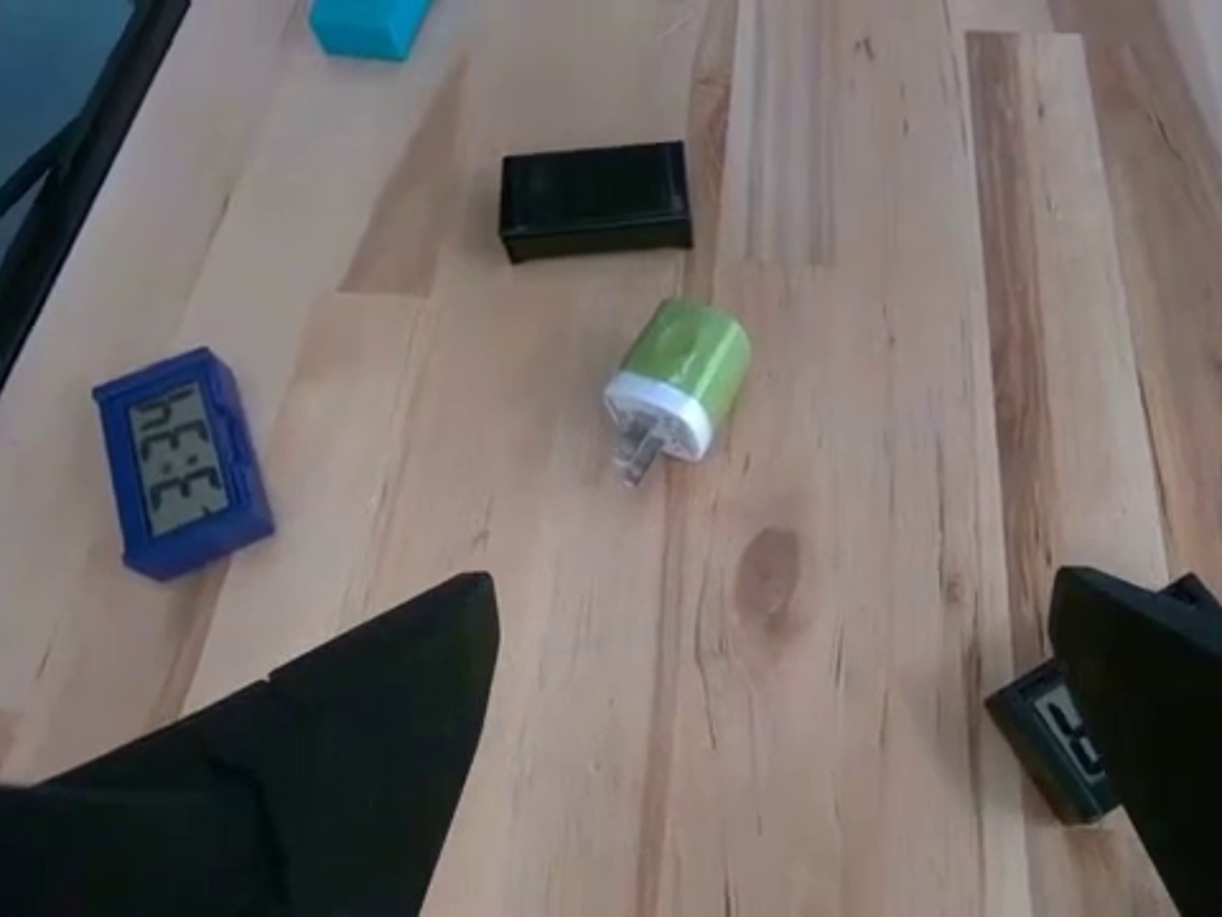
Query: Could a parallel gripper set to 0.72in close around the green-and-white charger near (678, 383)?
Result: Nope
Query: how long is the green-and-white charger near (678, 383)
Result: 2.1in
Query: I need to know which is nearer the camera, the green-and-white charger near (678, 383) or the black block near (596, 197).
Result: The green-and-white charger
